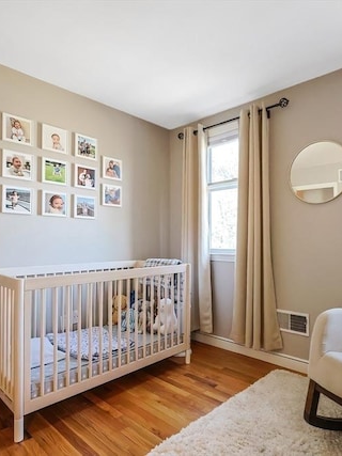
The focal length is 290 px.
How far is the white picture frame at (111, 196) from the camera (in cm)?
282.9
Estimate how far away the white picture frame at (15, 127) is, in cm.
220.3
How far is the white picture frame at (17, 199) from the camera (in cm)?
220.1
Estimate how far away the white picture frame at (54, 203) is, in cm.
241.2
